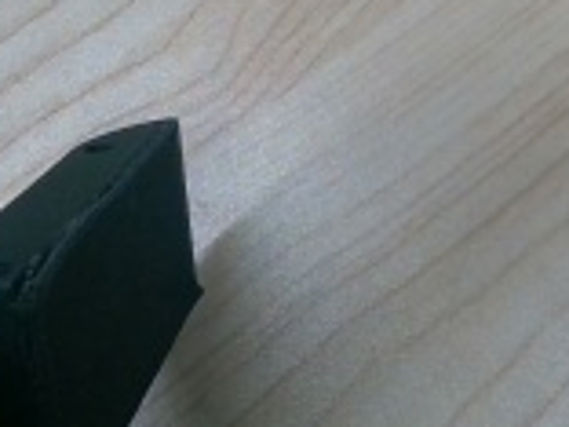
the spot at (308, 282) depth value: 0.11 meters
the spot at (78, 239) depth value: 0.07 meters
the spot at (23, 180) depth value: 0.12 meters
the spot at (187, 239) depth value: 0.09 meters
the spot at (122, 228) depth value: 0.08 meters
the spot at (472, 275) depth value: 0.10 meters
